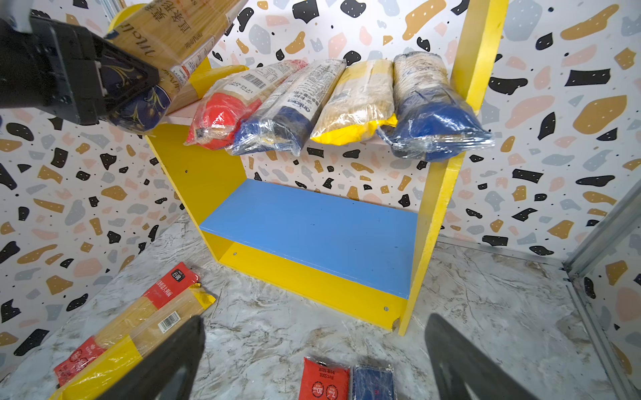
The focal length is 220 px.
Question: Would you say the surface at <326, 62> is behind the surface at <533, 341>, depth-wise, from the camera's view?
1) No 2) Yes
Answer: 1)

Question: Would you say the surface at <135, 143> or the surface at <371, 227> is farther from the camera?
1) the surface at <371, 227> 2) the surface at <135, 143>
Answer: 2)

Question: Say the depth of the surface at <538, 228>.
1) 54.5 centimetres 2) 79.7 centimetres
Answer: 1)

Question: What's the straight distance from the surface at <326, 62> over to the surface at <538, 228>?
1) 122.4 centimetres 2) 62.0 centimetres 3) 44.1 centimetres 4) 87.1 centimetres
Answer: 2)

Question: I'd like to know which is nearer the camera: the surface at <68, 361> or the surface at <346, 94>.
1) the surface at <68, 361> 2) the surface at <346, 94>
Answer: 2)

